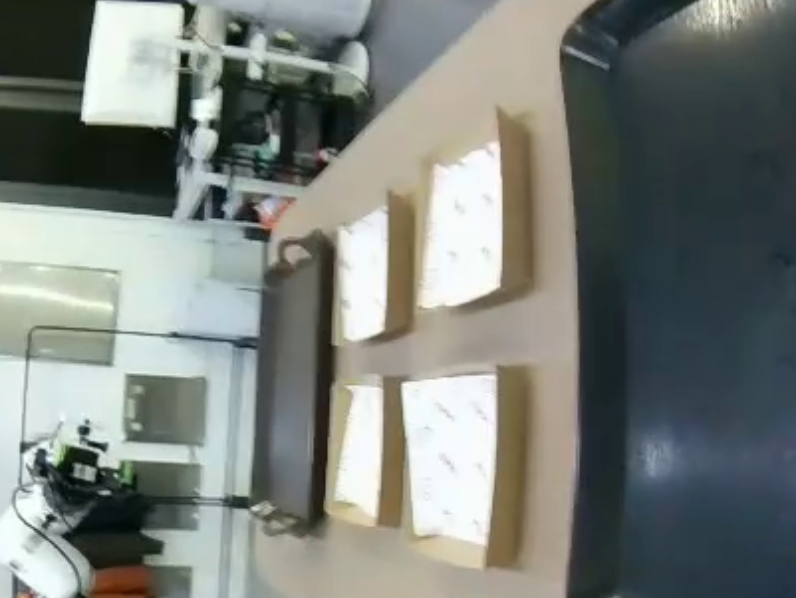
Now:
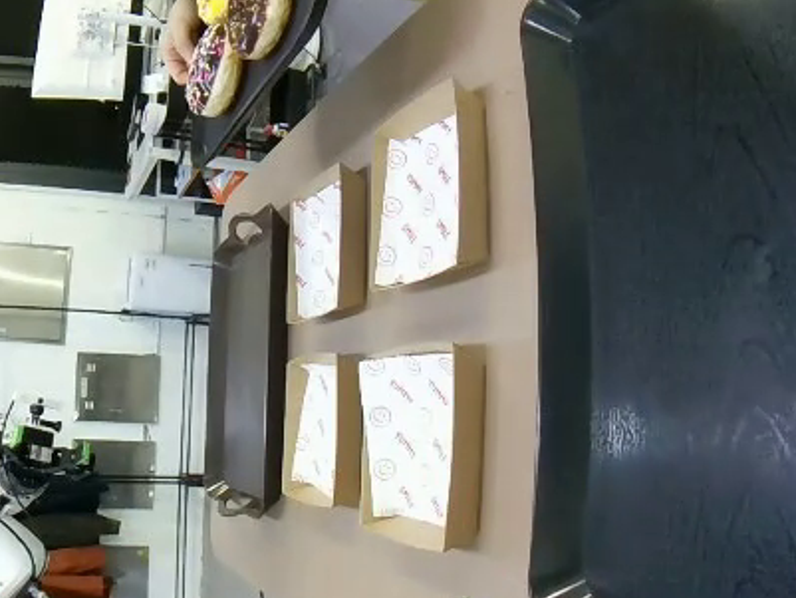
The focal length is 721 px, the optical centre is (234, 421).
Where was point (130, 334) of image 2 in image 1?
[178, 357]
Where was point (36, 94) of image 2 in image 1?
[86, 119]
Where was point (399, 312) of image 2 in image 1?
[443, 335]
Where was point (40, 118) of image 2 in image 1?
[90, 143]
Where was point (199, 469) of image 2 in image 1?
[244, 491]
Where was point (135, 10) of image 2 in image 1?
[185, 36]
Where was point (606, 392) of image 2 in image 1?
[643, 411]
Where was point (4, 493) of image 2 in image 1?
[51, 512]
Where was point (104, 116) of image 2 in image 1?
[154, 142]
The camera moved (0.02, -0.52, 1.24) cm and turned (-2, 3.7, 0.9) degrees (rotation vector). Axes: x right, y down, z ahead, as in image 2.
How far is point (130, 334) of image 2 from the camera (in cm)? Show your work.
In image 1: (178, 357)
Lens distortion: small
Corrected for the turn = (178, 357) rotated by (2, -3.7, -0.9) degrees = (129, 332)
Shift in y = 332 - 334 = -2 px, too small to triangulate
Estimated depth: about 426.0 cm
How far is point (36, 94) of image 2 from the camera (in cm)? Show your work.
In image 1: (86, 119)
Lens distortion: too large to triangulate
Estimated depth: about 292.4 cm
